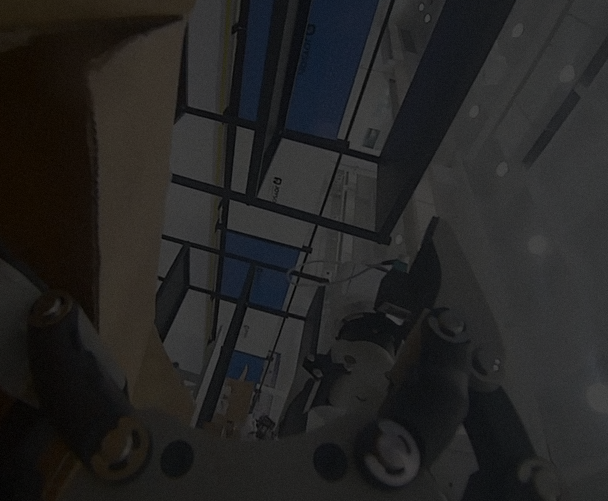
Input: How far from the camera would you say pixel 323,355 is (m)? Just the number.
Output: 0.35
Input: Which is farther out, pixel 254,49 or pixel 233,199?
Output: pixel 254,49
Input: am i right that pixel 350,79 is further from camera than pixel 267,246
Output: no
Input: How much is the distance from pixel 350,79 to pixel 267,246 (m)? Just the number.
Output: 2.00
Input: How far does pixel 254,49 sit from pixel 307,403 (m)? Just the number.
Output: 3.03
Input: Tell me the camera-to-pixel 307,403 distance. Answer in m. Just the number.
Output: 0.32
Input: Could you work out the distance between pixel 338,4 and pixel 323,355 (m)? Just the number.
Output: 2.70
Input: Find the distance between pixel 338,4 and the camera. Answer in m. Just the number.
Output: 2.35
